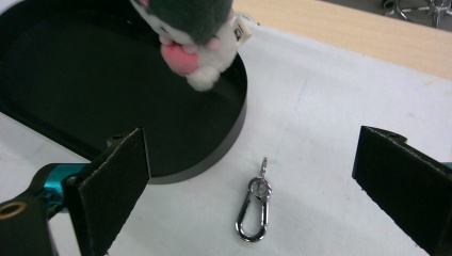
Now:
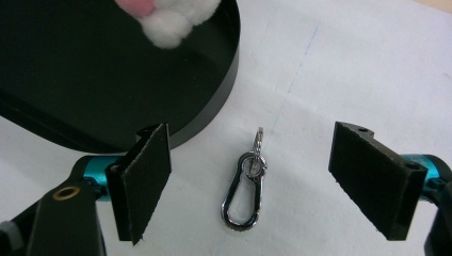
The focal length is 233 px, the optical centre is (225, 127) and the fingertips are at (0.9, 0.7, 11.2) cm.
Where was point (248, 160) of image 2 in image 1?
[256, 184]
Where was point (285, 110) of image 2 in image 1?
[284, 144]
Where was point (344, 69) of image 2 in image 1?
[330, 111]
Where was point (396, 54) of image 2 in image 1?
[369, 99]
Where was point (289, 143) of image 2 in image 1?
[289, 170]
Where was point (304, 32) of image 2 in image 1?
[297, 84]
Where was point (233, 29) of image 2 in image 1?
[242, 83]
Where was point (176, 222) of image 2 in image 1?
[199, 236]
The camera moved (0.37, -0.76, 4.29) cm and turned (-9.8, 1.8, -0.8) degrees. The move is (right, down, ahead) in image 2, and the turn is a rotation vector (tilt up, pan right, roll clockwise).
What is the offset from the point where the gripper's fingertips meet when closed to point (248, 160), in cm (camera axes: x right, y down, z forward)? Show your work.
Match in image 1: (256, 184)
Lens distortion: small
Corrected for the turn = (256, 184) rotated by (9.8, -1.8, 0.8) degrees = (247, 143)
Parallax in y = 143 - 160 = -17 px
Pixels from centre = 143 - 127 = 16 px
Depth = (focal length * move down - pixels from centre * move ahead) / parallax = (233 * (-0.76) - 16 * 4.29) / (-17) = (-177.08 - 68.64) / (-17) = -245.72 / (-17) = 14.5 cm
Right of the camera = (x - centre x) * depth / focal length = (248 - 225) * 14.5 / 233 = 1.4 cm
Down from the camera = (y - centre y) * depth / focal length = (160 - 127) * 14.5 / 233 = 2.1 cm
Offset = (right, down, depth) - fingertips = (1.4, 2.1, 14.5) - (0.9, 0.7, 11.2) = (0.5, 1.4, 3.3) cm
Between the fingers? no
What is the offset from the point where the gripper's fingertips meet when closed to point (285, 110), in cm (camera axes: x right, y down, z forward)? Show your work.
Match in image 1: (284, 144)
Lens distortion: small
Corrected for the turn = (284, 144) rotated by (9.8, -1.8, 0.8) degrees = (276, 105)
Parallax in x = 276 - 285 = -9 px, too small to triangulate
Estimated depth ≈ 15.9 cm
Right of the camera = (x - centre x) * depth / focal length = (285 - 225) * 15.9 / 233 = 4.1 cm
Down from the camera = (y - centre y) * depth / focal length = (110 - 127) * 15.9 / 233 = -1.2 cm
Offset = (right, down, depth) - fingertips = (4.1, -1.2, 15.9) - (0.9, 0.7, 11.2) = (3.2, -1.9, 4.7) cm
Between the fingers? no
